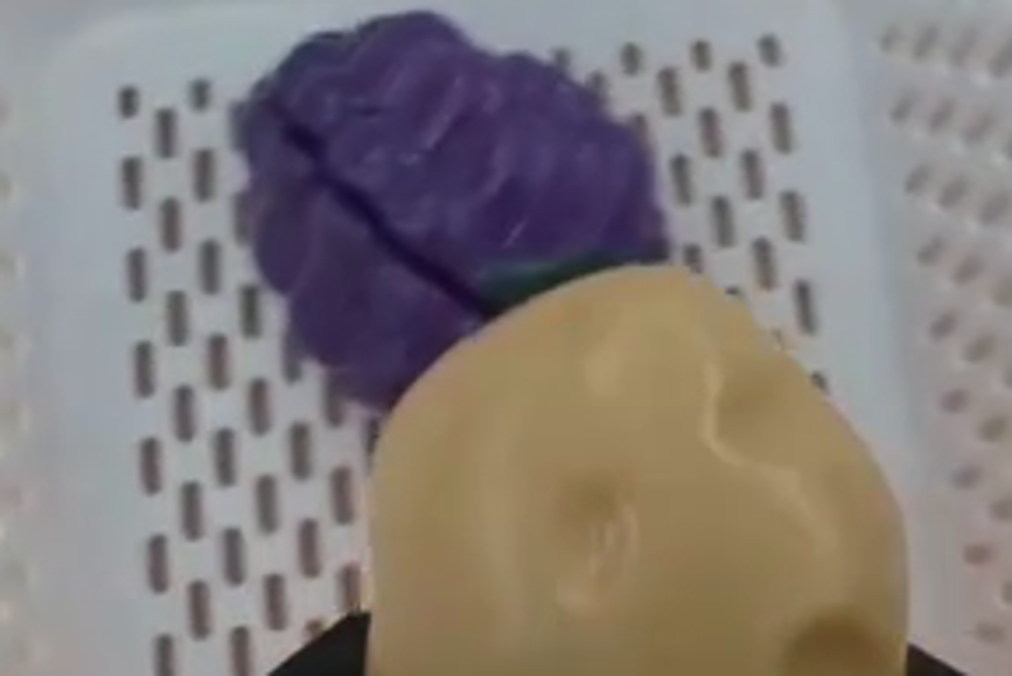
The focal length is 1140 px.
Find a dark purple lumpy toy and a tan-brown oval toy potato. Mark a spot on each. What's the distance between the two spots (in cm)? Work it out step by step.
Dark purple lumpy toy: pixel (425, 183), depth ≈ 12.7 cm
Tan-brown oval toy potato: pixel (642, 660), depth ≈ 7.8 cm
Offset across the image ≈ 5.0 cm
Depth offset = 12.7 - 7.8 = 4.9 cm
Total distance = √(offset across the image² + depth offset²) = √(5.0² + 4.9²) = 7.0 cm
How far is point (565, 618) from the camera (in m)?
0.079
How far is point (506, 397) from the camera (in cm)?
8.5
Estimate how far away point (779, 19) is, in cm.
17.6
